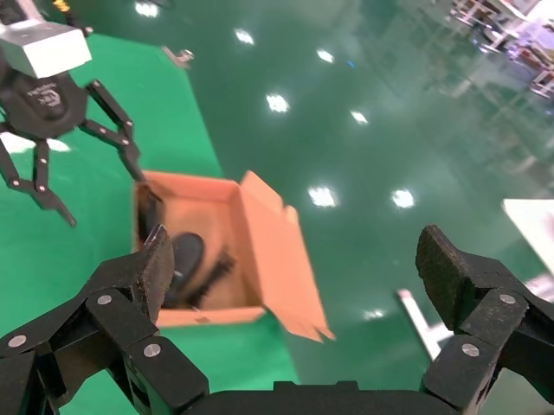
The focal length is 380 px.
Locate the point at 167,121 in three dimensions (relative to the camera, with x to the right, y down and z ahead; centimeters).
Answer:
(-23.7, -18.6, 81.4)

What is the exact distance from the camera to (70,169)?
2.026 feet

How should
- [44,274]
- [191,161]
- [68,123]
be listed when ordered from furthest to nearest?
[191,161], [44,274], [68,123]

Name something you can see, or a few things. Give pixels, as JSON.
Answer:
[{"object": "box", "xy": [272, 243]}]

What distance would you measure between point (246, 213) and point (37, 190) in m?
0.32

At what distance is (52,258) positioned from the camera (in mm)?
511

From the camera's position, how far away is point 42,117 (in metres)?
0.35

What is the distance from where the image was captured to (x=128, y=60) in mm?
880

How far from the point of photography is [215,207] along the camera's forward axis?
68.1 centimetres

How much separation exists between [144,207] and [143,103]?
1.049 feet

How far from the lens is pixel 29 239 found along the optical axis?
1.689ft

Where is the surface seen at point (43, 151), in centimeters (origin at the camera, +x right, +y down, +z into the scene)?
(-24.3, -5.8, 38.7)

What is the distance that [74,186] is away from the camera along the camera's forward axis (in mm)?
601

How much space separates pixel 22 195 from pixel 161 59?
0.54 m

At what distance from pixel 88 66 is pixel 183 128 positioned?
240 mm

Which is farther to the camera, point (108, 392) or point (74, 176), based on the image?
point (74, 176)

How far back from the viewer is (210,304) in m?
0.57

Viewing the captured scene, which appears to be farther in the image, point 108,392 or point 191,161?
point 191,161
